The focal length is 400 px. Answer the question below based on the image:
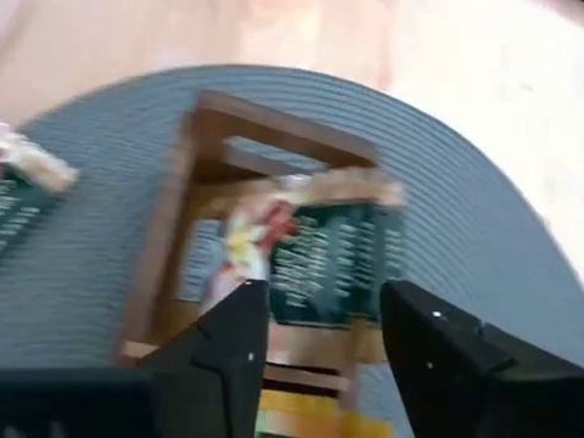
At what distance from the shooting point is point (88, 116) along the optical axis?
6.98 inches

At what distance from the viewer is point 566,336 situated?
23.2 centimetres

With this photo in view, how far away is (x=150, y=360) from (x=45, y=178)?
0.13m

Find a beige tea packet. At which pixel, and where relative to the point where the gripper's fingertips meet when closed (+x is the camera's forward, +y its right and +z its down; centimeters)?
[315, 248], offset (2.3, -0.1, -0.9)

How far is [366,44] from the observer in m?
0.26

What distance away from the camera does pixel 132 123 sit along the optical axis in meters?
0.18

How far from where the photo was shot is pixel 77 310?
15.1 centimetres

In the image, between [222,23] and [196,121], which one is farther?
[222,23]

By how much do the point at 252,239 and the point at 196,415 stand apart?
91 mm

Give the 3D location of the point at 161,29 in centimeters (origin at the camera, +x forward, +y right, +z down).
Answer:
(20.8, -7.0, -10.1)

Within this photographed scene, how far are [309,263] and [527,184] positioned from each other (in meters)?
0.21

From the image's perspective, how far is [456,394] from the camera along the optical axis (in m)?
0.07

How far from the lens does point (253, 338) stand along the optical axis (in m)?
0.08

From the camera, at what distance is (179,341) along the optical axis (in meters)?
0.07

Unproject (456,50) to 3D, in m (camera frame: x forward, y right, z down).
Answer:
(0.290, 0.121, -0.124)

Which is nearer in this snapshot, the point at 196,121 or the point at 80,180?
the point at 196,121

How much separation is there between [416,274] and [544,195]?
130mm

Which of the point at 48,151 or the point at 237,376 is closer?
the point at 237,376
